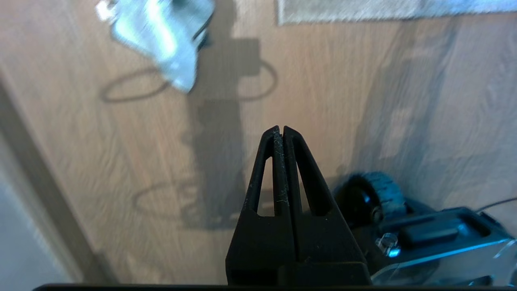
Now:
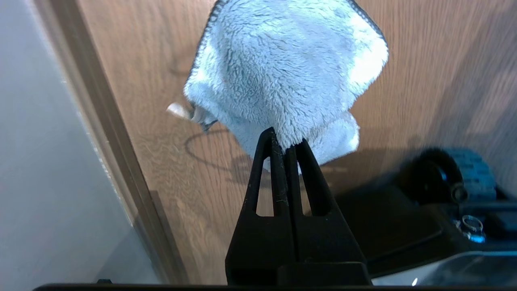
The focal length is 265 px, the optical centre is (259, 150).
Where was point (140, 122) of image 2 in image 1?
[80, 185]
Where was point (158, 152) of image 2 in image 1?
[102, 212]
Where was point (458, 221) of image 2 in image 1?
[380, 239]
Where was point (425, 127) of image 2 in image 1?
[348, 157]
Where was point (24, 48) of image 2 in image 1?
out of view
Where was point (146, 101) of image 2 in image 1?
[85, 164]
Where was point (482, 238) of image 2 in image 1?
[398, 251]
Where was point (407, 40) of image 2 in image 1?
[321, 91]
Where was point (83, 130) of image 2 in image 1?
[13, 207]
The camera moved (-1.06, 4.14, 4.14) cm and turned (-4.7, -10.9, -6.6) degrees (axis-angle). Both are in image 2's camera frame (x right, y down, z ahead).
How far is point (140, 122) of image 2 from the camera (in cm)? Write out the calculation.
Match in image 1: (80, 185)
Lens distortion: small
With the camera's turn undone = (80, 185) rotated by (4.7, 10.9, 6.6) degrees = (145, 145)
Disparity in y = 145 - 122 = 23 px
Pixels from centre = 145 - 150 = -5 px
Depth = (focal length * move down - pixels from centre * move ahead) / disparity = (265 * 4.14 - (-5) * 4.14) / 23 = (1097.1 - (-20.7)) / 23 = 1117.8 / 23 = 48.6 cm
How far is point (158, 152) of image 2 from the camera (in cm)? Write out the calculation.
Match in image 1: (102, 212)
Lens distortion: small
With the camera's turn undone = (102, 212) rotated by (4.7, 10.9, 6.6) degrees = (161, 171)
Disparity in y = 171 - 152 = 19 px
Pixels from centre = 171 - 150 = 21 px
Depth = (focal length * move down - pixels from centre * move ahead) / disparity = (265 * 4.14 - 21 * 4.14) / 19 = (1097.1 - 86.94) / 19 = 1010.16 / 19 = 53.2 cm
